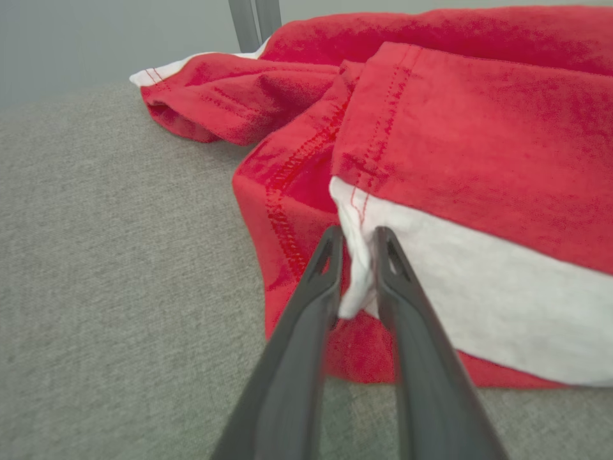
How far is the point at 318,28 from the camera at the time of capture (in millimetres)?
172

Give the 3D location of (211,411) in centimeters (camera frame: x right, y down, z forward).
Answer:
(-2.8, 5.4, 9.8)

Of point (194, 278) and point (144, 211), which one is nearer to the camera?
point (194, 278)

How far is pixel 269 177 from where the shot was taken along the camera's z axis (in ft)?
0.375

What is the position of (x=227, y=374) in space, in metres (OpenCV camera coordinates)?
(-0.025, 0.046, 0.103)

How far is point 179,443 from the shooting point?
3.69 inches

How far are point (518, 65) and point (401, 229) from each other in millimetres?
85

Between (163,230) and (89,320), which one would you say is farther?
(163,230)

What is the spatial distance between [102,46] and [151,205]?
1.509 ft

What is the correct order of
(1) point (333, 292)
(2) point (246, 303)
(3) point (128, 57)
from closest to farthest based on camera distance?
(1) point (333, 292) < (2) point (246, 303) < (3) point (128, 57)

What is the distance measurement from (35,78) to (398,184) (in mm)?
588

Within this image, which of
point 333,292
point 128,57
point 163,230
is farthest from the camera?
point 128,57

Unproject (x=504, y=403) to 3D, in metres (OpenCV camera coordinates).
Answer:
(0.062, 0.055, 0.090)

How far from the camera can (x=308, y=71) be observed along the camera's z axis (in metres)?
0.140

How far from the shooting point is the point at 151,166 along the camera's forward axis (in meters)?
0.168

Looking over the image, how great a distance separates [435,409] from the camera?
0.053 meters

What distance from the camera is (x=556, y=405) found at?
87 mm

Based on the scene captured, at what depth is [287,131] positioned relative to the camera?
121 millimetres

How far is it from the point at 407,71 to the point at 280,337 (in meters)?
0.114

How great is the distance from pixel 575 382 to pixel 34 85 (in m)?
0.666

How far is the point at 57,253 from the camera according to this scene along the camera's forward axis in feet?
0.454

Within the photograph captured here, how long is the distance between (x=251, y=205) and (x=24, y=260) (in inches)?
4.03
